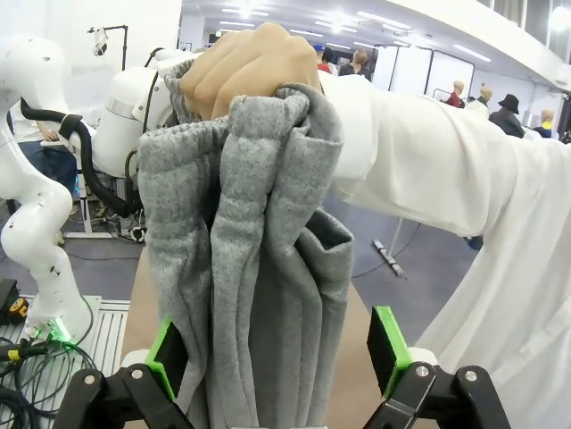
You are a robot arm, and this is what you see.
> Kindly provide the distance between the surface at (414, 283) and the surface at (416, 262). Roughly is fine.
Roughly 33 cm.
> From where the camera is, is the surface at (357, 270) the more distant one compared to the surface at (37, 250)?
Yes.
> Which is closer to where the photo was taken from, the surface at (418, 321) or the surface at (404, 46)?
The surface at (418, 321).
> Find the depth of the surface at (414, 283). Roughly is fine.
About 235 cm.
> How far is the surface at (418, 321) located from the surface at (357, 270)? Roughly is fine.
That's roughly 64 cm.
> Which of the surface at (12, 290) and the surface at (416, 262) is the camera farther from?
Probably the surface at (416, 262).
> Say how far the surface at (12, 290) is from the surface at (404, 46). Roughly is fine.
Around 642 cm, point to point.
